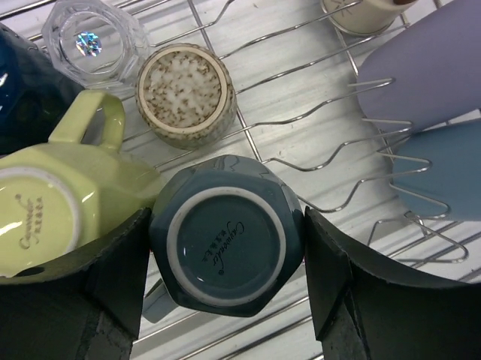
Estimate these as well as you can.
1. If the camera focused exactly on the teal cup at (228, 240), would the speckled cup at (189, 131) be blurred because it lies behind the focus or in front of the focus?
Behind the focus.
2. Would the speckled cup at (189, 131) lead if the teal cup at (228, 240) and the speckled cup at (189, 131) got reeled in toward the camera together?
No.
3. In pixel coordinates with the origin at the top-left and y increasing downward, which has the smaller y value: the speckled cup at (189, 131) or the teal cup at (228, 240)?
The speckled cup.
